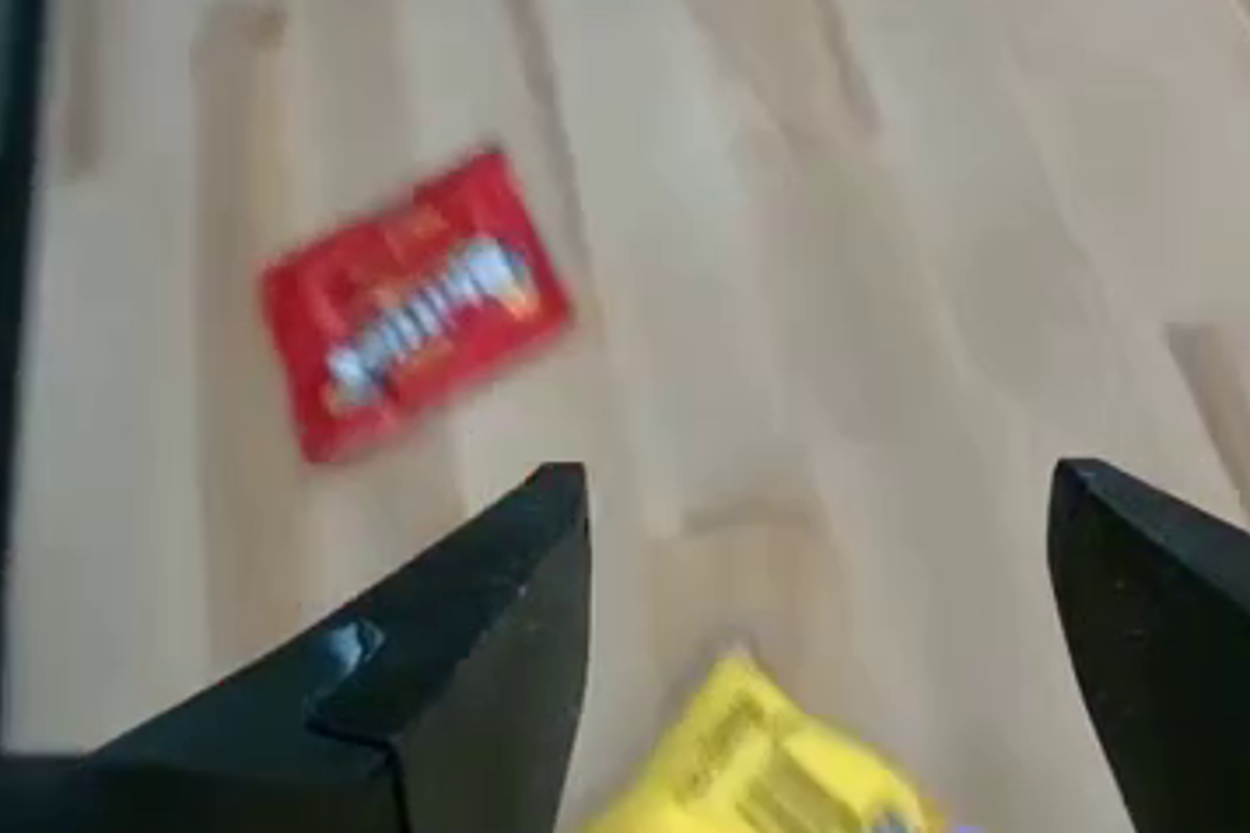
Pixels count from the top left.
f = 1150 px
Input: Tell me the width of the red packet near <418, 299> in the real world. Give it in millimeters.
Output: 80 millimeters
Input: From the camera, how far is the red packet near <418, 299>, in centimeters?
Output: About 31.5 centimeters from the camera.
